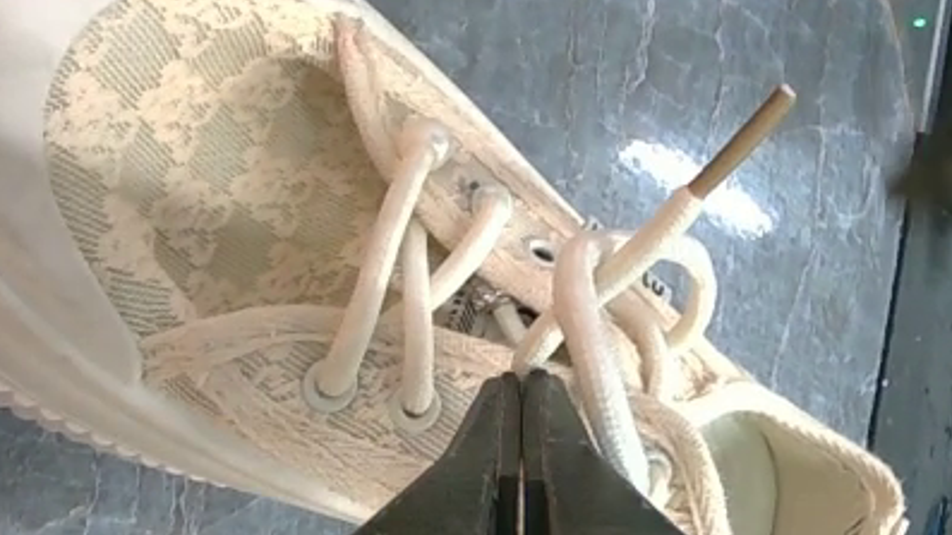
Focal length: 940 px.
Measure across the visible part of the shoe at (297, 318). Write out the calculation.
Physical size ≈ 8.8 cm
Edges: (209, 481), (433, 68)
Apparent size = √((433 − 209)² + (481 − 68)²) = 470 px
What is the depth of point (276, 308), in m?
0.152
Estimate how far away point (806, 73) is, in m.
0.359
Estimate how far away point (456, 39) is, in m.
0.245
